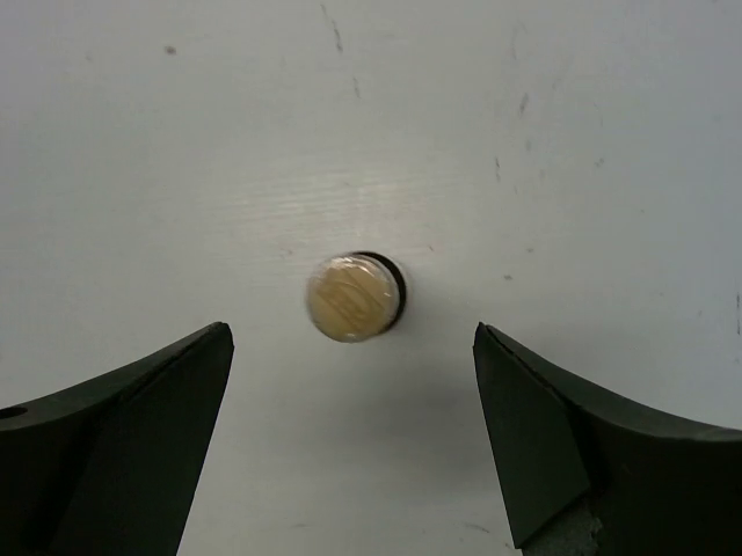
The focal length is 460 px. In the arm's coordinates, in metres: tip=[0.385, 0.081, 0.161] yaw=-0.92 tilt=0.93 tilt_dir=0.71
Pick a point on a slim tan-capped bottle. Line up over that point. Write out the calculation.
Slim tan-capped bottle: at (354, 297)
Spot straight below the gripper: (352, 335)
Error right in the picture ≈ 0.001 m
Error up in the picture ≈ 0.013 m
Picture right, in the arm's axes = (cos(yaw), sin(yaw)) = (cos(-0.92), sin(-0.92)) = (0.606, -0.796)
Picture up, in the arm's axes = (-sin(yaw), cos(yaw)) = (0.796, 0.606)
Move = error right × picture right + error up × picture up = 0.001 × (0.606, -0.796) + 0.013 × (0.796, 0.606) = (0.011, 0.007) m
New position = tip + move = (0.385, 0.081) + (0.011, 0.007) = (0.396, 0.088) m
Distance to move = √(0.011² + 0.007²) = 0.013 m
Lined up before moving (within 0.02 m)? 0.013 < 0.02, so yes
